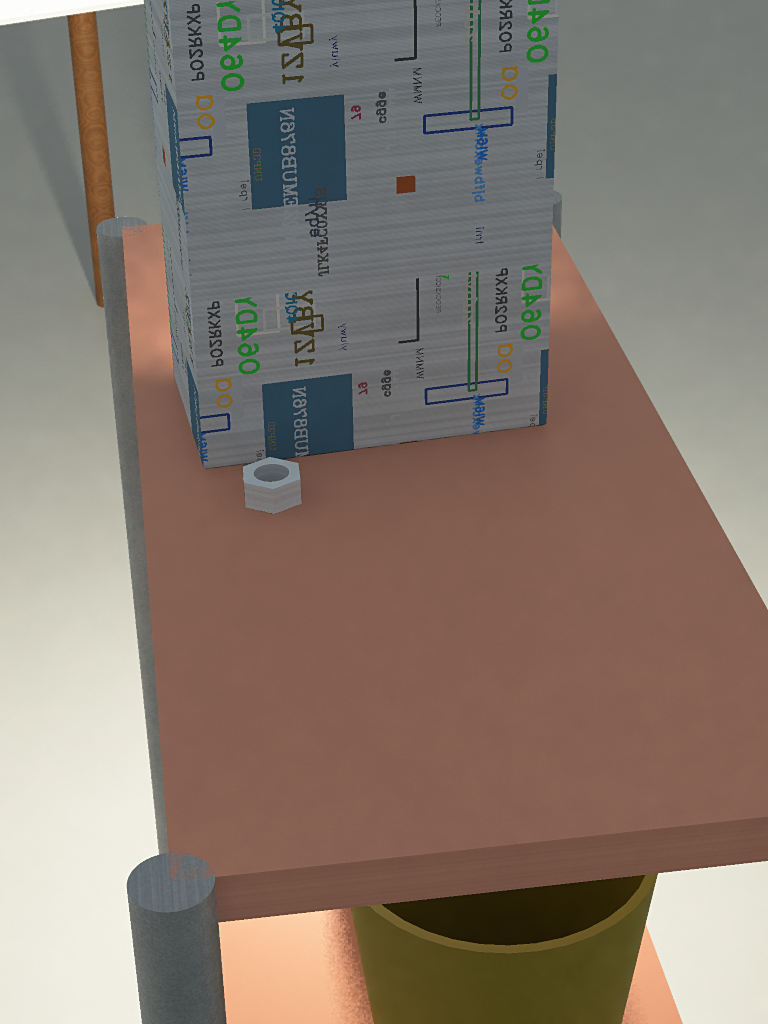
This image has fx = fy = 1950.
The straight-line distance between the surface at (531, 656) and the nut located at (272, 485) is 101 mm.
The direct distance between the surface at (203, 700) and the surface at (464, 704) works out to 64 mm.
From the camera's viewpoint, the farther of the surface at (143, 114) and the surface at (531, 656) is the surface at (143, 114).
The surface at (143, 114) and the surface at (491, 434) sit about 2042 mm from each other.
